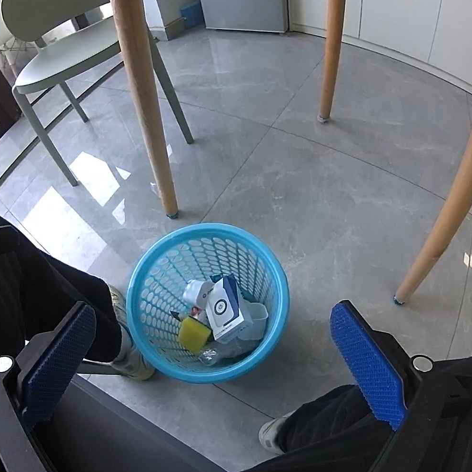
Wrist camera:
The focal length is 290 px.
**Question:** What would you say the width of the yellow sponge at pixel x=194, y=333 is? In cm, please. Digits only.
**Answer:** 6.1

